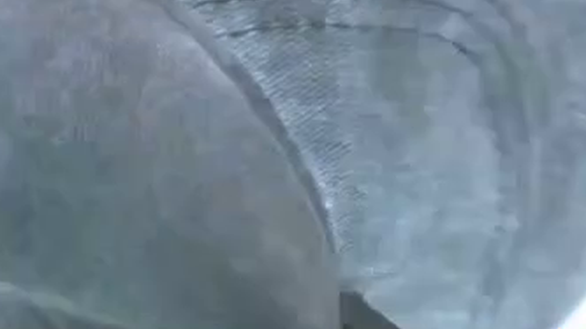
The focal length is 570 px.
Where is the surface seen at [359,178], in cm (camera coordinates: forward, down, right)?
(12.3, 0.3, 1.4)

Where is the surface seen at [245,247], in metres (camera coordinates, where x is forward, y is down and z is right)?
(0.085, 0.013, -0.007)

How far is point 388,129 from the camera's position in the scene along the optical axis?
122 millimetres

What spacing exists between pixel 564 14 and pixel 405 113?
0.134ft

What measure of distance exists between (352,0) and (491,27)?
0.107 feet

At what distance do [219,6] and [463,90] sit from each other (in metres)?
0.056

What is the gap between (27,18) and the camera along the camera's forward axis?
0.091 metres

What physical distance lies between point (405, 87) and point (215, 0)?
0.139ft

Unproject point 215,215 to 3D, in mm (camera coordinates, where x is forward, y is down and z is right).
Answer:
(86, 8, -12)

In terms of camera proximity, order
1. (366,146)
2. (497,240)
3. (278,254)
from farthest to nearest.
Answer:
(497,240)
(366,146)
(278,254)

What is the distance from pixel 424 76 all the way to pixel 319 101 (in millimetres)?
24

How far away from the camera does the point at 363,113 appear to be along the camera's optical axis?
120 mm

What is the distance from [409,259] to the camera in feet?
0.437

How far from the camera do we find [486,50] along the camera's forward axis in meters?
0.127

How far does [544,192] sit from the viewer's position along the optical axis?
143 mm

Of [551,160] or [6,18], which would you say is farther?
[551,160]

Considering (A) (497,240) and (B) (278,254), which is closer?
(B) (278,254)

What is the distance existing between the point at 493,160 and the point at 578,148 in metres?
0.023

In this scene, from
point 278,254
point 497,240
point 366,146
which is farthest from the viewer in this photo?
point 497,240

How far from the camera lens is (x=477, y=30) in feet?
0.409

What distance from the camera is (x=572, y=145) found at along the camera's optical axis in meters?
0.141

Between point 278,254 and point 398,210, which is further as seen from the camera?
point 398,210

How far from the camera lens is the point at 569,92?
13.5 cm
